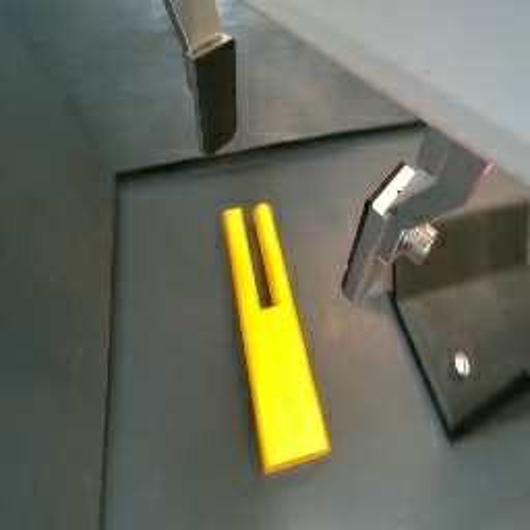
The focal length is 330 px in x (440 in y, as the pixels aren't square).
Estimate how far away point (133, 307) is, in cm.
23.9
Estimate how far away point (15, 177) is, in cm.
21.1
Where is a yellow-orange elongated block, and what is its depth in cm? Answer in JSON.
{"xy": [288, 413], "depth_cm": 19.3}
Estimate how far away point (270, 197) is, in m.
0.295
